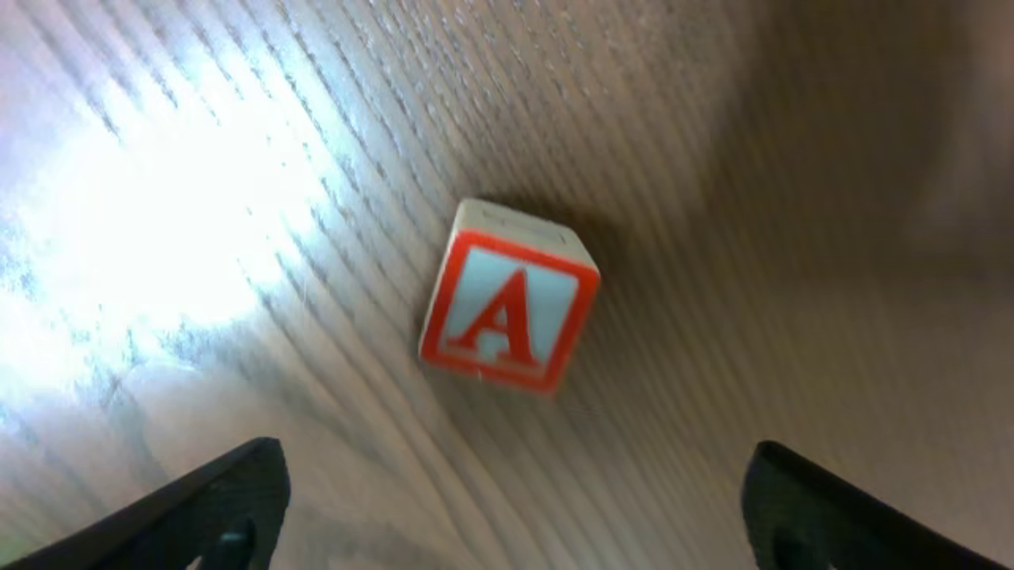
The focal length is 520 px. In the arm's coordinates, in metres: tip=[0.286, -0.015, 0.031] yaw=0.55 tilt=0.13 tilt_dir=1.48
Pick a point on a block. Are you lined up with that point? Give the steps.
Block: at (518, 271)
Where the gripper would land: (493, 349)
Error right in the image: about 0.004 m
Error up in the image: about 0.033 m
Image right, in the arm's axes = (cos(yaw), sin(yaw)) = (cos(0.55), sin(0.55)) = (0.853, 0.523)
Image up, in the arm's axes = (-sin(yaw), cos(yaw)) = (-0.523, 0.853)
Move = error right * image right + error up * image up = 0.004 * (0.853, 0.523) + 0.033 * (-0.523, 0.853) = (-0.014, 0.030) m
New position = tip + move = (0.286, -0.015) + (-0.014, 0.030) = (0.272, 0.015) m
Distance to move = sqrt((-0.014)^2 + 0.030^2) = 0.033 m
Lined up (within 0.02 m)? 0.033 >= 0.02, so no
